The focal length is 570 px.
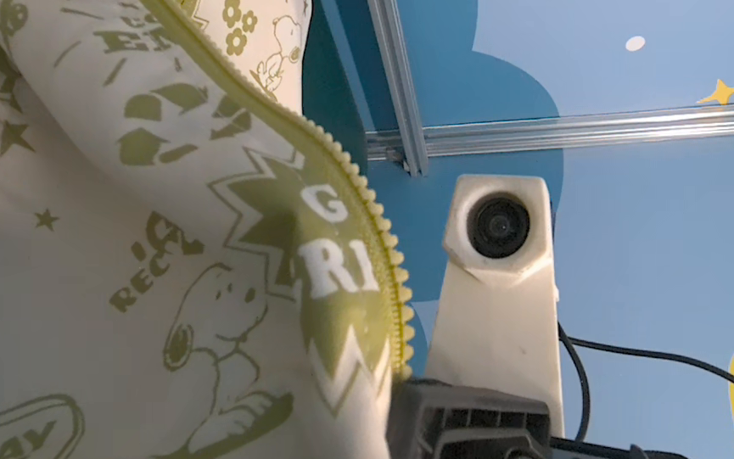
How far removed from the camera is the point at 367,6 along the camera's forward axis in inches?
28.46

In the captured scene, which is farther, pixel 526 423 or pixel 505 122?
pixel 505 122

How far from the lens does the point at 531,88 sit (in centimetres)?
83.5

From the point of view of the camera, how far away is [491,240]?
187 millimetres

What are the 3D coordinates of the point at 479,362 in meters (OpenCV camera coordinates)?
(0.038, 0.041, 0.186)

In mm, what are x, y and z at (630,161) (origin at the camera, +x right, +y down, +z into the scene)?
(410, -96, 861)

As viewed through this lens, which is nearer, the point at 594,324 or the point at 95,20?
the point at 95,20

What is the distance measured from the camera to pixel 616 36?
73.4cm

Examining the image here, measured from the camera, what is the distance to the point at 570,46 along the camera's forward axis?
75.7 cm

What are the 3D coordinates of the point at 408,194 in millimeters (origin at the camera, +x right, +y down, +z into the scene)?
(70, -49, 922)

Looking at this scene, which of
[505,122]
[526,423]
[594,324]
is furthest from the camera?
[505,122]

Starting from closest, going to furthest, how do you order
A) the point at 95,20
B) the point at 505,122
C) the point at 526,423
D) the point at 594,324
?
the point at 95,20 < the point at 526,423 < the point at 594,324 < the point at 505,122

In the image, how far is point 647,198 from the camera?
83.3 centimetres

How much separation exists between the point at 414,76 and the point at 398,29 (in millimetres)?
157

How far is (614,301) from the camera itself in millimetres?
790

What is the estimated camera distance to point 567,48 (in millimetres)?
761

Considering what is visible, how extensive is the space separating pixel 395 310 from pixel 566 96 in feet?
2.71

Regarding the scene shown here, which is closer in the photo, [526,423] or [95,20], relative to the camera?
[95,20]

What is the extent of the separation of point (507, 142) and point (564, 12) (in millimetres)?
237

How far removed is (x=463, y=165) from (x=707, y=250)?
37.5 cm

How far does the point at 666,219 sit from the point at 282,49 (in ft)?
2.18

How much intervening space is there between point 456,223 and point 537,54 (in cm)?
65.9

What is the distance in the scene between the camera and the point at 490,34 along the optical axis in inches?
29.50
